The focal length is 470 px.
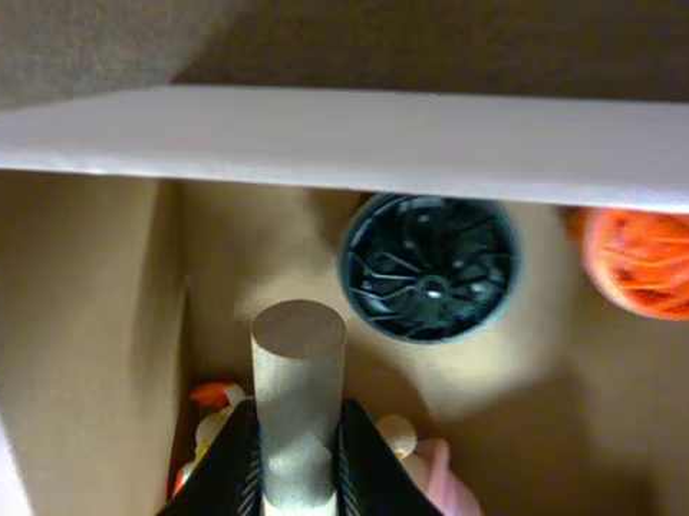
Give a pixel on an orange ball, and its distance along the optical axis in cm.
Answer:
[669, 261], 12.7 cm

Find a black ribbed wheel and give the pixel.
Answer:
(431, 268)

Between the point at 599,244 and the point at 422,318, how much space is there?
2.05 inches

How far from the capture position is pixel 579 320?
0.543 ft

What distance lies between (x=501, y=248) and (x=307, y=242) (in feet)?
0.21

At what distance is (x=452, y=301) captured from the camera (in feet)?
0.47

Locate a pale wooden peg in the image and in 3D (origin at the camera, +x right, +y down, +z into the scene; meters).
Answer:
(299, 360), at (-0.008, 0.018, 0.080)

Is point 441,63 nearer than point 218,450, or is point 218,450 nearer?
point 218,450

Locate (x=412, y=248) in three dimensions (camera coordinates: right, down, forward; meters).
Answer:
(0.019, -0.003, 0.138)

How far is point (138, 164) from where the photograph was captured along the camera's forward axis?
5.3 cm

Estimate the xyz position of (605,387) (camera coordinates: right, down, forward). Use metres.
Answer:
(0.093, 0.047, 0.175)

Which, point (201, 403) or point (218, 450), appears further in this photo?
point (201, 403)

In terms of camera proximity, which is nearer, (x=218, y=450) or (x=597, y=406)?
(x=218, y=450)

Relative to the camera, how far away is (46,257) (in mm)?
92

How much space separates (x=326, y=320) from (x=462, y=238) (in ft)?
0.21

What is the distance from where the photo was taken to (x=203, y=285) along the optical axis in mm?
173

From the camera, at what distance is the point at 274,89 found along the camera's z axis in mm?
142

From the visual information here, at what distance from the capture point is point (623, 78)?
0.14 m

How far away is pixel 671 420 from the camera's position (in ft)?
0.58

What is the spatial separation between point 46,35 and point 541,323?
19.3 cm
